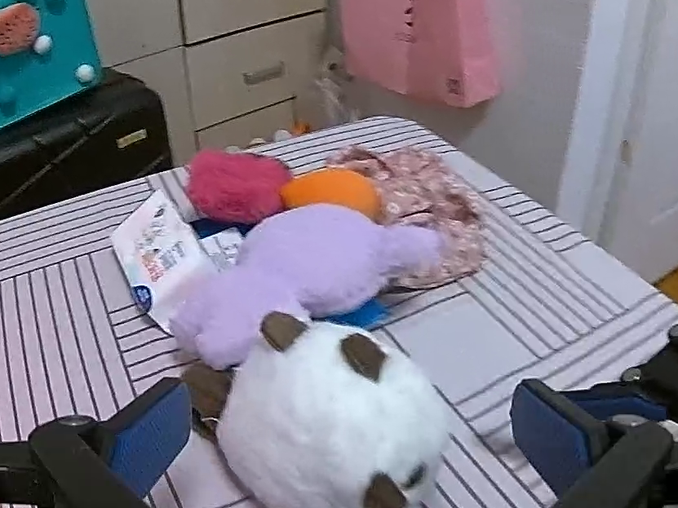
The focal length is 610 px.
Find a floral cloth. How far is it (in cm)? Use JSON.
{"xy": [422, 200], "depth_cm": 33.0}
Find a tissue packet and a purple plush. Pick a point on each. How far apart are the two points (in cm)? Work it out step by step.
Tissue packet: at (161, 257), depth: about 30.7 cm
Purple plush: at (307, 273), depth: about 26.3 cm
Gap in the image plane: about 8.0 cm
Depth gap = 30.7 - 26.3 = 4.4 cm
Distance = sqrt(gap in the image plane^2 + depth gap^2) = sqrt(8.0^2 + 4.4^2) = 9.1 cm
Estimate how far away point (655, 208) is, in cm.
110.9
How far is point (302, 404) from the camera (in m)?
0.19
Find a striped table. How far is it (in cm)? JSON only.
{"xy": [544, 298], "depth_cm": 32.6}
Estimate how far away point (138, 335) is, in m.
0.30
